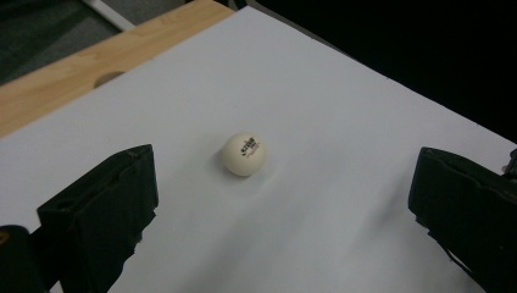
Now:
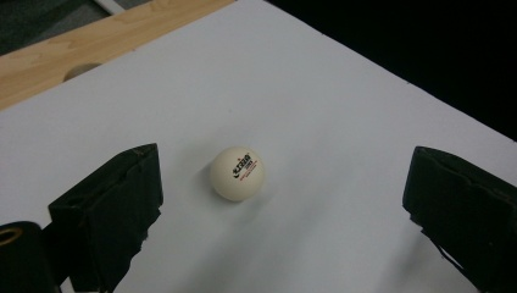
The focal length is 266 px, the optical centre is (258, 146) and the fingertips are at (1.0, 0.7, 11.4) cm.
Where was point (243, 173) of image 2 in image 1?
[248, 152]
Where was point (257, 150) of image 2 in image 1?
[260, 136]
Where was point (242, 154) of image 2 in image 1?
[247, 137]
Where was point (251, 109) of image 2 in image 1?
[253, 104]
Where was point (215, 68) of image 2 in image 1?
[221, 73]
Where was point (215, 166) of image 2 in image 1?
[226, 149]
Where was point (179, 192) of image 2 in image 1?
[197, 171]
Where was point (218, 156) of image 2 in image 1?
[228, 141]
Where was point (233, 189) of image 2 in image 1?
[241, 166]
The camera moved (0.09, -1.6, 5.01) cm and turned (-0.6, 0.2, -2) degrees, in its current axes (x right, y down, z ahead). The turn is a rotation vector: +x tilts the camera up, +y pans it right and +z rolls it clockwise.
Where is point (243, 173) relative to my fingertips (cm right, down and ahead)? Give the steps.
Same point in image 1: (248, 152)
Lens distortion: small
With the camera's turn undone = (248, 152) rotated by (0.6, -0.2, 2) degrees = (247, 149)
Shift in y = 149 − 173 = -24 px
Pixels from centre = 149 − 146 = 3 px
Depth = (focal length × move down − pixels from centre × move ahead) / shift = (266 × (-1.6) − 3 × 5.01) / (-24) = (-425.6 − 15.03) / (-24) = -440.63 / (-24) = 18.4 cm
Right of the camera = (x − centre x) × depth / focal length = (243 − 258) × 18.4 / 266 = -1.0 cm
Down from the camera = (y − centre y) × depth / focal length = (173 − 146) × 18.4 / 266 = 1.9 cm
Offset = (right, down, depth) − fingertips = (-1.0, 1.9, 18.4) − (1.0, 0.7, 11.4) = (-2.0, 1.2, 7.0) cm
Between the fingers? no
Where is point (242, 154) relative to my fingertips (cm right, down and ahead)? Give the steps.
Same point in image 1: (247, 137)
Lens distortion: small
With the camera's turn undone = (247, 137) rotated by (0.6, -0.2, 2) degrees = (246, 134)
Shift in y = 134 − 154 = -20 px
Pixels from centre = 134 − 146 = -12 px
Depth = (focal length × move down − pixels from centre × move ahead) / shift = (266 × (-1.6) − (-12) × 5.01) / (-20) = (-425.6 − (-60.12)) / (-20) = -365.48 / (-20) = 18.3 cm
Right of the camera = (x − centre x) × depth / focal length = (242 − 258) × 18.3 / 266 = -1.1 cm
Down from the camera = (y − centre y) × depth / focal length = (154 − 146) × 18.3 / 266 = 0.6 cm
Offset = (right, down, depth) − fingertips = (-1.1, 0.6, 18.3) − (1.0, 0.7, 11.4) = (-2.1, -0.1, 6.9) cm
Between the fingers? no
